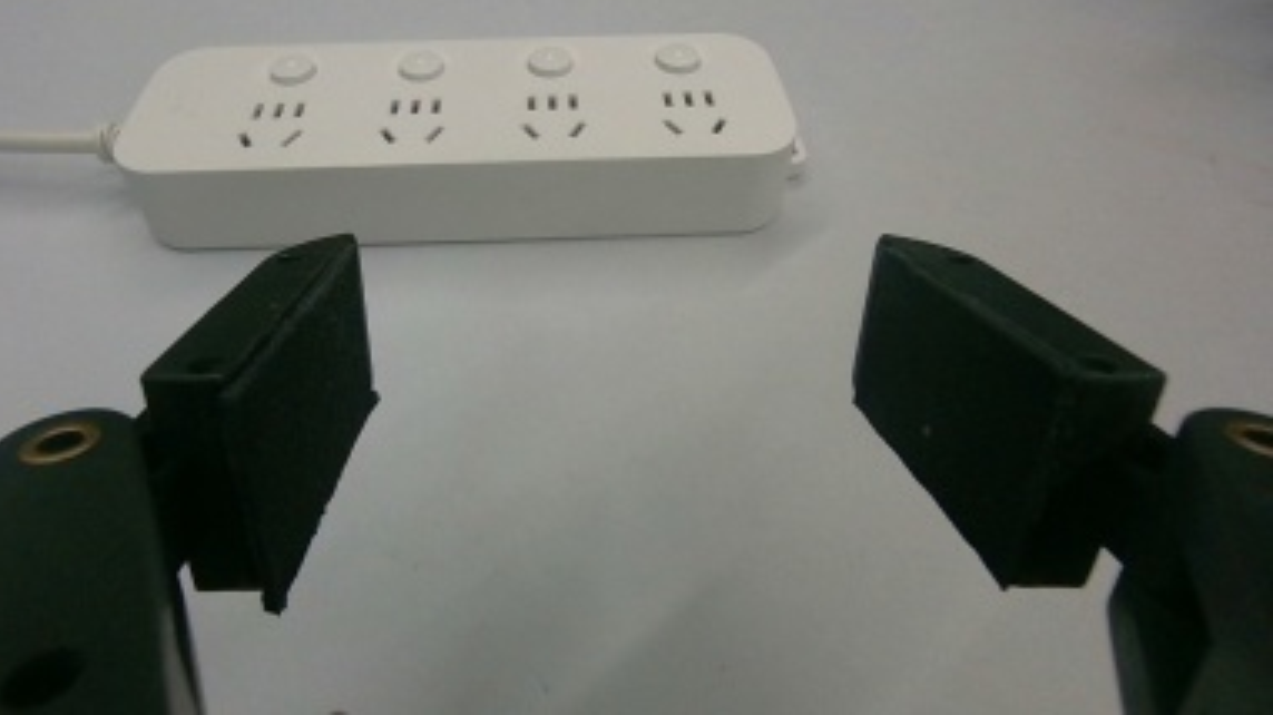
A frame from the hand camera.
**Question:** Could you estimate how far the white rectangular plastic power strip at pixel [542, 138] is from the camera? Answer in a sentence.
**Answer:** The camera is separated from the white rectangular plastic power strip at pixel [542, 138] by 21.5 cm.

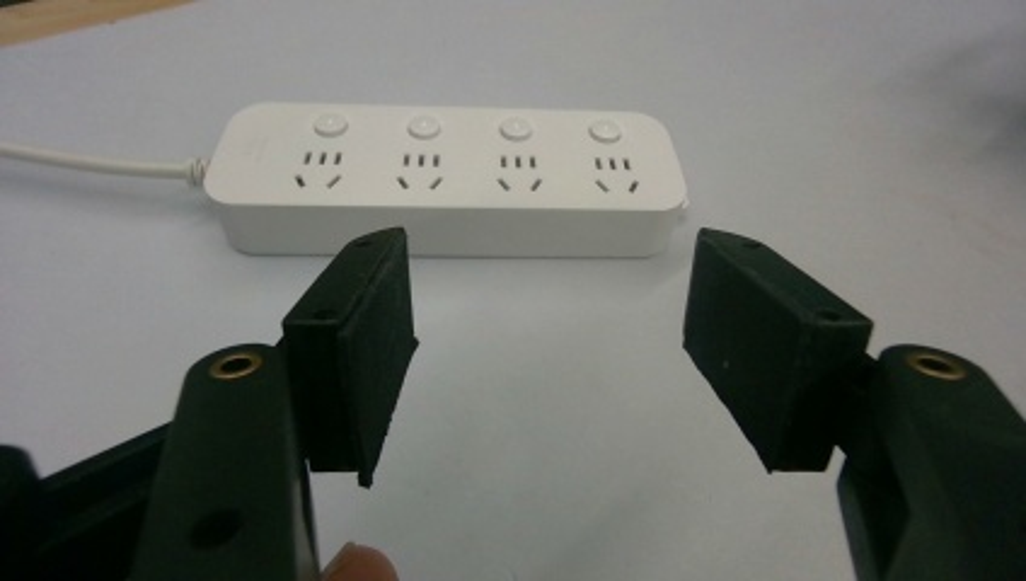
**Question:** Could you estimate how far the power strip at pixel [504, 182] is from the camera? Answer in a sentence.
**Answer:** The camera is separated from the power strip at pixel [504, 182] by 22.5 cm.

